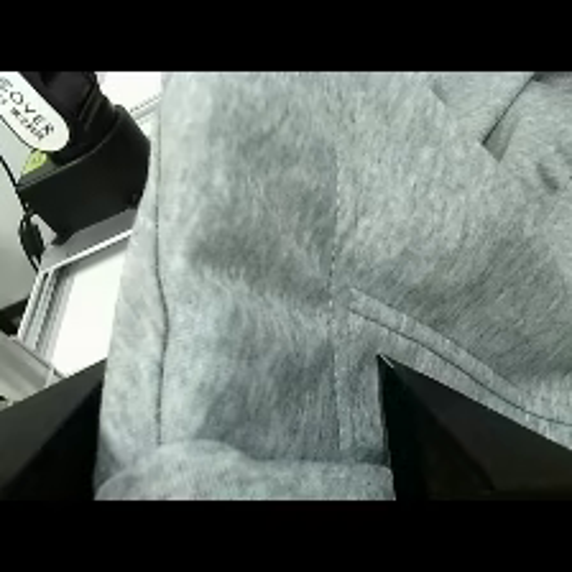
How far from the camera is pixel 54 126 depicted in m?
0.546

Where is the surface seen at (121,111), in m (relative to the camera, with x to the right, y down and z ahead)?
(-0.132, -0.214, 0.611)

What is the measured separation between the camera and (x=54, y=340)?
1.885 ft

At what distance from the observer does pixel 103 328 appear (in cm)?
54.5

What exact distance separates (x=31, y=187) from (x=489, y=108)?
0.440m

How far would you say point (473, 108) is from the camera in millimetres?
404

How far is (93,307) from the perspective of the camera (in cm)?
57.9

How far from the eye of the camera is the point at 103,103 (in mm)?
581

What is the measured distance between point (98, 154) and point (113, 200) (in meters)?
0.055

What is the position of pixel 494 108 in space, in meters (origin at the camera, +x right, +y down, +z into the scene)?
(0.164, -0.139, 0.393)

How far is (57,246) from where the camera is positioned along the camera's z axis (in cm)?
66.1

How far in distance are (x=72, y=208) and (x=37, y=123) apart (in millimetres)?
109

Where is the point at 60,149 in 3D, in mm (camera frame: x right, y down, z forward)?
(-184, -163, 573)

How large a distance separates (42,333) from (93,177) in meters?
0.168

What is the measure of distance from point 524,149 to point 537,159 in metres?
0.011

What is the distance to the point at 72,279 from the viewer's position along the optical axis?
2.088 ft

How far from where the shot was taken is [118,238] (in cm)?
61.7

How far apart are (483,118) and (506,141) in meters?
0.024
